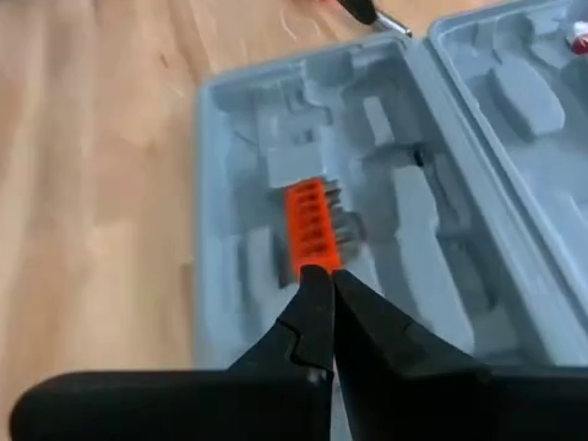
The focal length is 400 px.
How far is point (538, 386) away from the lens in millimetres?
34

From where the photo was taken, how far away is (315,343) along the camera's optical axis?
6.5cm

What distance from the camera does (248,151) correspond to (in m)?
0.224

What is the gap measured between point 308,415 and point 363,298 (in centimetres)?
5.2

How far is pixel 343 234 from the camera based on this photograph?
175 millimetres

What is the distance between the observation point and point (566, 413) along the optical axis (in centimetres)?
3.5

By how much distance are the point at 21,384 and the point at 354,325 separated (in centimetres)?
18.2

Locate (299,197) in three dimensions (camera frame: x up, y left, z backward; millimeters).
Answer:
(10, -2, -181)

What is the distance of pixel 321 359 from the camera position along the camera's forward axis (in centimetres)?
6.0

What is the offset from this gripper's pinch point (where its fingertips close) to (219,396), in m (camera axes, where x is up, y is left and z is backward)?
(0.004, 0.018, 0.075)

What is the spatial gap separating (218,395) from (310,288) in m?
0.057

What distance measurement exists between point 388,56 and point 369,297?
0.580 ft

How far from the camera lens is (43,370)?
0.184 metres

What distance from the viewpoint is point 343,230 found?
176 mm

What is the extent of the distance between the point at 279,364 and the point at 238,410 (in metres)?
0.024

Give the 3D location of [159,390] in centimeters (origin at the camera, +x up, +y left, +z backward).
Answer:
(-1.5, 1.1, -3.4)

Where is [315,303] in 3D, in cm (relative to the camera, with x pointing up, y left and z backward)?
(-1.7, -0.4, -8.2)

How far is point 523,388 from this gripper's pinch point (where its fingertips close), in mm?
75

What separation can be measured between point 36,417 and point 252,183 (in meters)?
0.177

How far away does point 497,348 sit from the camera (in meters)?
0.141
